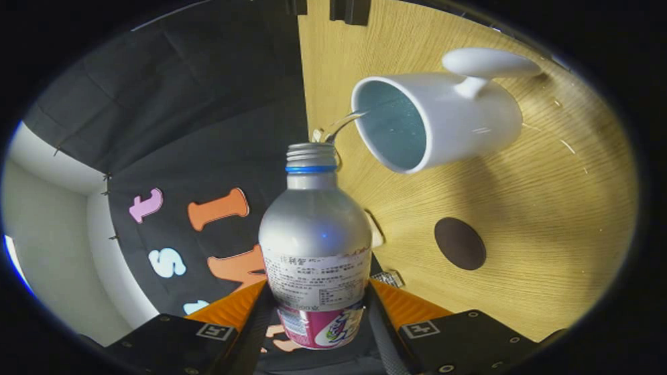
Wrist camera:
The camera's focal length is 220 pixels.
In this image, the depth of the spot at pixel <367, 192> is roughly 39.4 centimeters.
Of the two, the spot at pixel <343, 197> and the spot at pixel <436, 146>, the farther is the spot at pixel <343, 197>.
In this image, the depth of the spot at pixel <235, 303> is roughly 9.4 centimeters.
